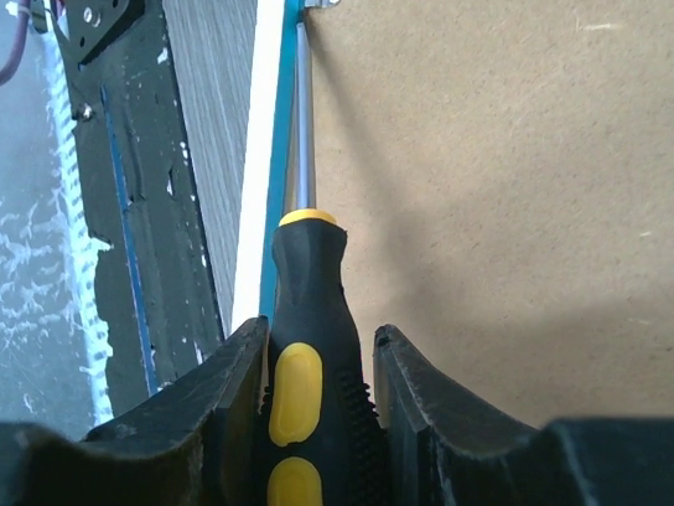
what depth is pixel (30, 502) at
3.8 centimetres

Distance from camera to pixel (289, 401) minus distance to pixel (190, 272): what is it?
-15.2 centimetres

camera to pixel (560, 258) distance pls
14.5 centimetres

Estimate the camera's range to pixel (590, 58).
14.4 centimetres

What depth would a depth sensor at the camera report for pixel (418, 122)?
17.7 centimetres

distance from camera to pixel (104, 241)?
31.1 centimetres

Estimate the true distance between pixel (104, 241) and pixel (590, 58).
26.7 centimetres

